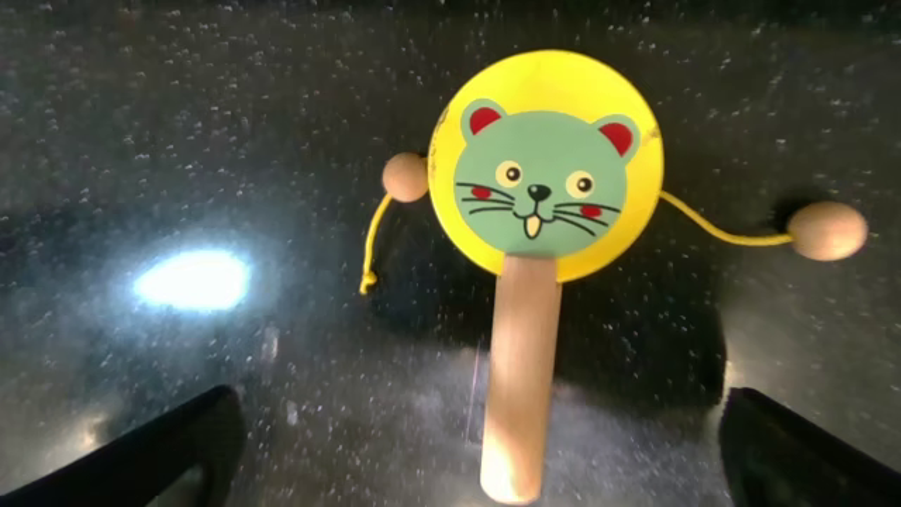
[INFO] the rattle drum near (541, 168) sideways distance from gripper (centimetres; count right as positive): 1.8
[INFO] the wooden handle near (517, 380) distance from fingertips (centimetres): 1.7
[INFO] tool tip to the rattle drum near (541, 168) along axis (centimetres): 2.0
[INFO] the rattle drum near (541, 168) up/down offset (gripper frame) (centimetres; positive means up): 4.9
